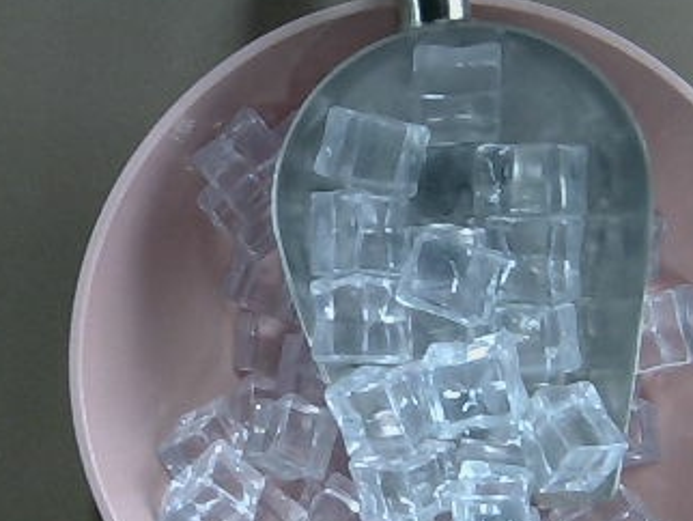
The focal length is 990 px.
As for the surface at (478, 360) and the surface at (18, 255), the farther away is the surface at (18, 255).
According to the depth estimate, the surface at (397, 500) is 27.9 cm from the camera.
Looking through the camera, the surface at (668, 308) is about 31.8 cm away.
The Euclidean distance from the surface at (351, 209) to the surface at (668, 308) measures 11.0 cm.
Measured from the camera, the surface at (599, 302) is 28.0 cm away.
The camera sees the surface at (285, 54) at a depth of 27.7 cm.
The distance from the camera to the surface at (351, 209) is 28.0 cm.
